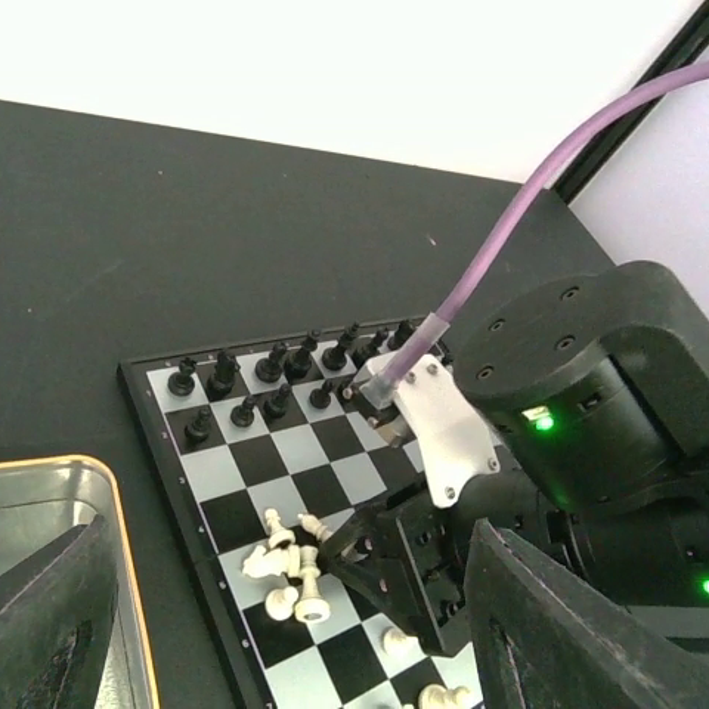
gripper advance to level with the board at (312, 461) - 244 mm
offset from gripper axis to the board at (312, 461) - right by 10 mm / down by 156 mm
